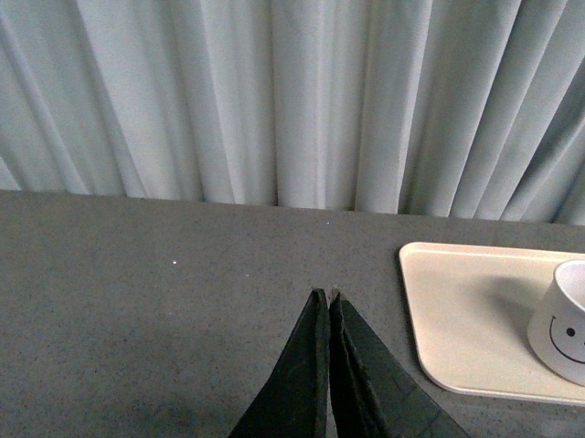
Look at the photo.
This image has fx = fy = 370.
Q: Depth ordering question: the spot at pixel (396, 43) in front of the spot at pixel (459, 173) relative to the camera?
A: Yes.
Q: Depth ordering question: the spot at pixel (158, 99) in front of the spot at pixel (144, 370) relative to the camera?
A: No.
Q: How far away from the viewer does the spot at pixel (352, 132) sit in millimetres? Tell me briefly.
A: I'd estimate 558 millimetres.
Q: distance from camera to the spot at pixel (63, 213) in millimetres? Tell me briefly.
A: 613 millimetres.
Q: What's the spatial distance between the spot at pixel (459, 173) and the spot at pixel (63, 213) in millimetres? Tell me briefly.
A: 644 millimetres
